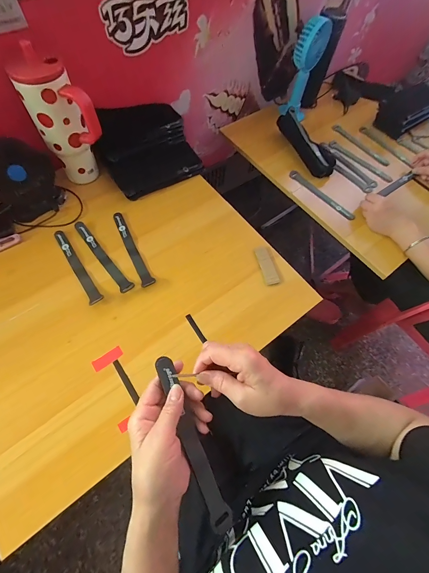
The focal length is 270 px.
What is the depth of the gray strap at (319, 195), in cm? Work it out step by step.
Endpoints: (290, 172), (354, 219)
True size ≈ 20.1 cm
Size in the image = sqrt((354 - 290)^2 + (219 - 172)^2) = 79 px
Depth = focal length * true size / size in the image = 270 * 20.1 / 79 = 68.7 cm
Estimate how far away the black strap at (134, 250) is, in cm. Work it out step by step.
Endpoints: (114, 214), (149, 285)
True size ≈ 15.8 cm
Size in the image = sqrt((149 - 114)^2 + (285 - 214)^2) = 79 px
Depth = focal length * true size / size in the image = 270 * 15.8 / 79 = 54.0 cm
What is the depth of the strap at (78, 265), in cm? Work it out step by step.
Endpoints: (60, 230), (97, 302)
True size ≈ 15.1 cm
Size in the image = sqrt((97 - 60)^2 + (302 - 230)^2) = 81 px
Depth = focal length * true size / size in the image = 270 * 15.1 / 81 = 50.3 cm
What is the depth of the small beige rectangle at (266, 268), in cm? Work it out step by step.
Endpoints: (260, 246), (274, 285)
True size ≈ 8.2 cm
Size in the image = sqrt((274 - 260)^2 + (285 - 246)^2) = 41 px
Depth = focal length * true size / size in the image = 270 * 8.2 / 41 = 54.0 cm
